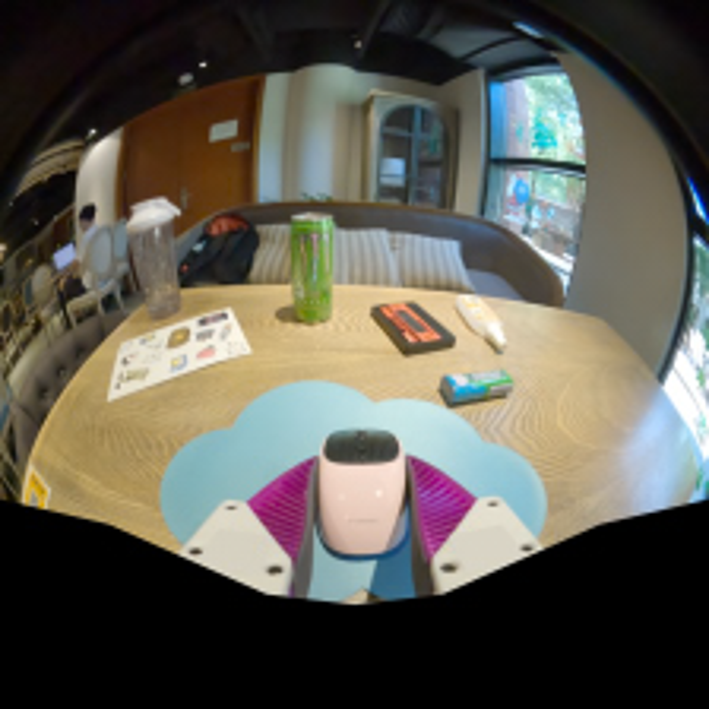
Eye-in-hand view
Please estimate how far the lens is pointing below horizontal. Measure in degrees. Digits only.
35

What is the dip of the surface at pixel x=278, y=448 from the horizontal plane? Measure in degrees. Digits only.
1

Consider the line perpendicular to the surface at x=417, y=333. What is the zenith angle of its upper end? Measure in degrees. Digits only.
0

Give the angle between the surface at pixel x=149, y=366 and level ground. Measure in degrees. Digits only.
1

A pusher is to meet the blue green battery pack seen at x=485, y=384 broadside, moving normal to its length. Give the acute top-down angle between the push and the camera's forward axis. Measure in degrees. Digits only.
8

